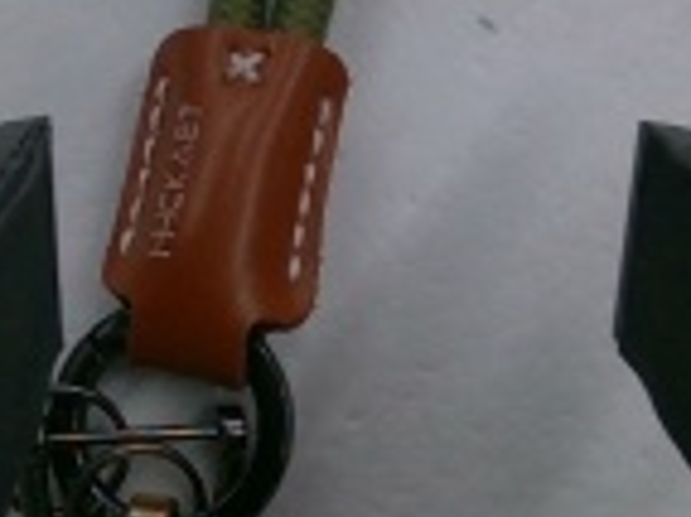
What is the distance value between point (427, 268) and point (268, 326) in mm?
24

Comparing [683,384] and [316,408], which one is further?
[316,408]

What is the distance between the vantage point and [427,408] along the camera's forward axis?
127mm

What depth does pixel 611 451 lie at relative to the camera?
5.10 inches

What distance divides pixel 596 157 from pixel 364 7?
0.115 ft

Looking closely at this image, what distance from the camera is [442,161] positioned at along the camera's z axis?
133 millimetres

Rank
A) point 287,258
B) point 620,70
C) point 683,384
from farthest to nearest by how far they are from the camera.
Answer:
1. point 620,70
2. point 287,258
3. point 683,384

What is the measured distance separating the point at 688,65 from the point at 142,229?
0.075 meters

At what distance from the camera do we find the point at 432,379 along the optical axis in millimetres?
128

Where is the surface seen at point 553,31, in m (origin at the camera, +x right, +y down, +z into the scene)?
(0.027, -0.030, 0.138)

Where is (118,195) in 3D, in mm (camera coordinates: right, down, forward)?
(-28, -8, 126)

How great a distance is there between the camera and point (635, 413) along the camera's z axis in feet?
0.429

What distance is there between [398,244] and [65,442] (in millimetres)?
46

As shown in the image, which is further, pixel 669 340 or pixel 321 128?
pixel 321 128

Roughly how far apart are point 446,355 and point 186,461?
0.033 m

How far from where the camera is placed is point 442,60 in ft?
0.443

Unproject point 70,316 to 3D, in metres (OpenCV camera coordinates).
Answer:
(-0.033, 0.007, 0.123)

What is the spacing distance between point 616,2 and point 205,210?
0.210 ft

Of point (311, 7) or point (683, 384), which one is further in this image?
point (311, 7)

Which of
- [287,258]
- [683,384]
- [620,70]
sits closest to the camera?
[683,384]

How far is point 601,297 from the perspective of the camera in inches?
5.22

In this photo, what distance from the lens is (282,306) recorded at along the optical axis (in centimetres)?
11.5

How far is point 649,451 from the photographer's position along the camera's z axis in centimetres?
13.0
